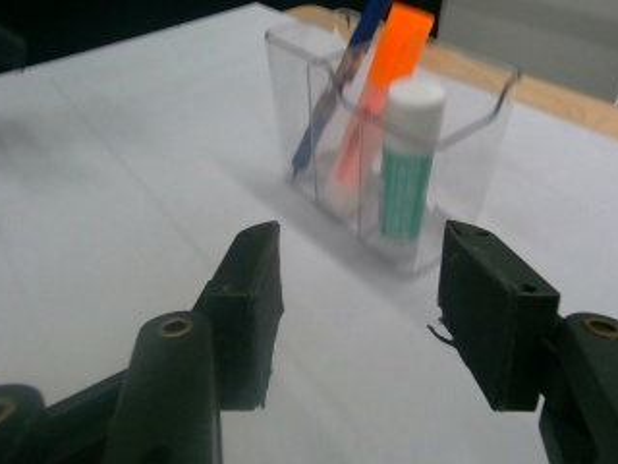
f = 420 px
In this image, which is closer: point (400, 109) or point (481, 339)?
point (481, 339)
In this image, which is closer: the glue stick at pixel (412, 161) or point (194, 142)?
glue stick at pixel (412, 161)
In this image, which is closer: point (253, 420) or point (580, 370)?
point (580, 370)
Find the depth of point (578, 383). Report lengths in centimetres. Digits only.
5.9
